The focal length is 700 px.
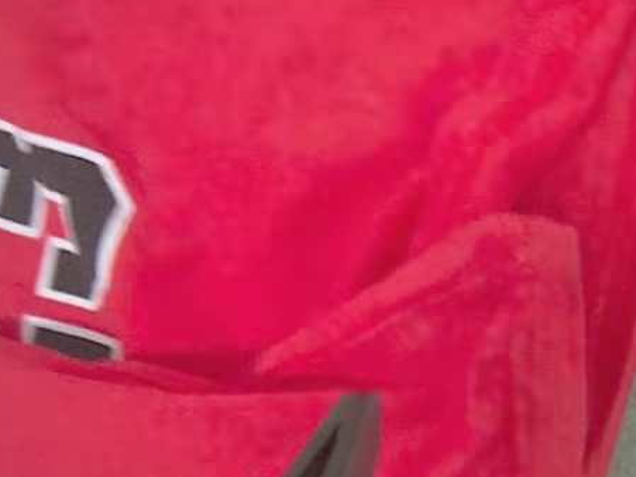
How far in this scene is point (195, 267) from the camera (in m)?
0.192

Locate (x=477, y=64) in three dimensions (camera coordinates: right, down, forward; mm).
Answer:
(39, -43, 170)

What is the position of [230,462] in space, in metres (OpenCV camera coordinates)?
(-0.020, 0.052, 0.167)

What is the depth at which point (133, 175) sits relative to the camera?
0.663 feet

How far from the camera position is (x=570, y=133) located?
159 mm

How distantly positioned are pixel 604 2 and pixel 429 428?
0.108 meters

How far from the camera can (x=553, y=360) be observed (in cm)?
13.9

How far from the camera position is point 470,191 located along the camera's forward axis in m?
0.155

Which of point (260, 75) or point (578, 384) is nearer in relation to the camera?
point (578, 384)

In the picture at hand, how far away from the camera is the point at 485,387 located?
142 mm

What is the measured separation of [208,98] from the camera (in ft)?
0.650

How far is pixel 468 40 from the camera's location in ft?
0.569

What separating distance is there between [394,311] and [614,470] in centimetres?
6.7

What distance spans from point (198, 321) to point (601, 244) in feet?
0.343

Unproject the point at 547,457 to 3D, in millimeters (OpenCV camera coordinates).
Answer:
(48, 47, 139)

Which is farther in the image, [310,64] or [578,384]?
[310,64]

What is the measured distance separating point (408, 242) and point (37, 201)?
0.104m

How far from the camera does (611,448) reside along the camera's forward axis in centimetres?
15.2

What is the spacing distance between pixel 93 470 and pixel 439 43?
134mm

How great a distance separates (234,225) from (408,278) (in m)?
0.055

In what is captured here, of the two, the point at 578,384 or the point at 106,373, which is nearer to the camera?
the point at 578,384
